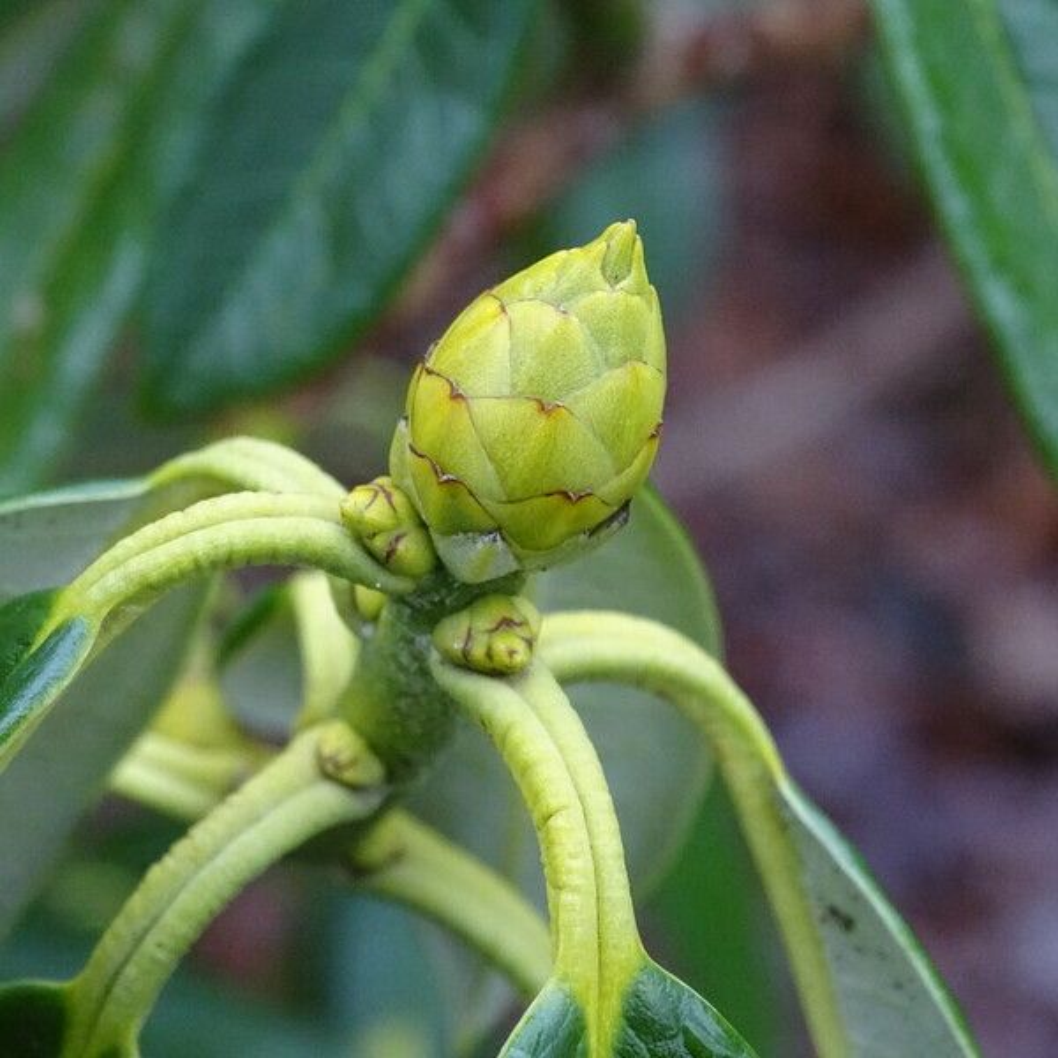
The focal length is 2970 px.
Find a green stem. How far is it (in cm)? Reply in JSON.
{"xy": [563, 827], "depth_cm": 21.1}
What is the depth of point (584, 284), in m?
0.215
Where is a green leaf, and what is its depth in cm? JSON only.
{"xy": [609, 715], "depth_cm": 29.3}
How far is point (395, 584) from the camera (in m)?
0.226
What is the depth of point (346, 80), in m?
0.357
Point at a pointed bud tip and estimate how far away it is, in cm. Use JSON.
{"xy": [621, 251], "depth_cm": 21.5}
